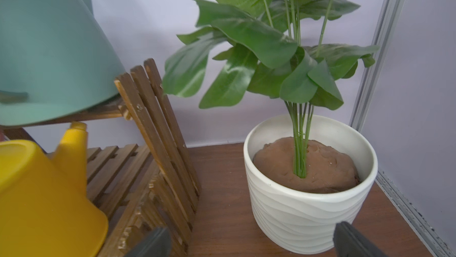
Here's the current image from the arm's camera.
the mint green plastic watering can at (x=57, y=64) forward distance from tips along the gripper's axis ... 12 cm.
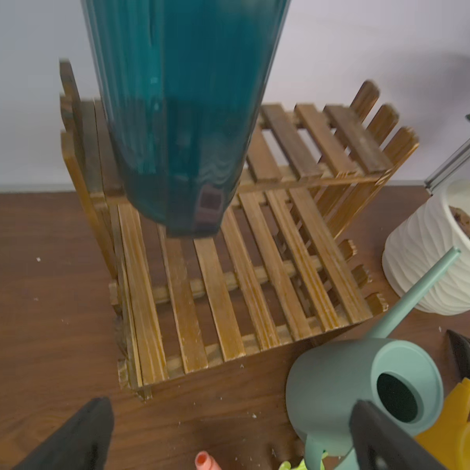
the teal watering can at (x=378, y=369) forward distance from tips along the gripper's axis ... 14 cm.
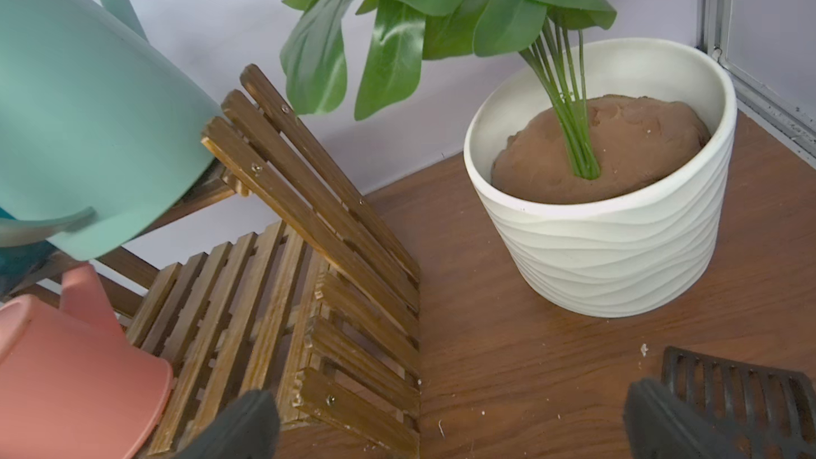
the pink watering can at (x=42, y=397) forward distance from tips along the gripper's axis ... 11 cm.
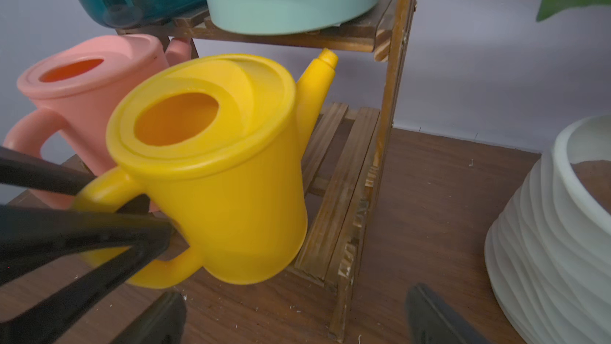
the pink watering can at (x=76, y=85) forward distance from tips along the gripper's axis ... 10 cm.
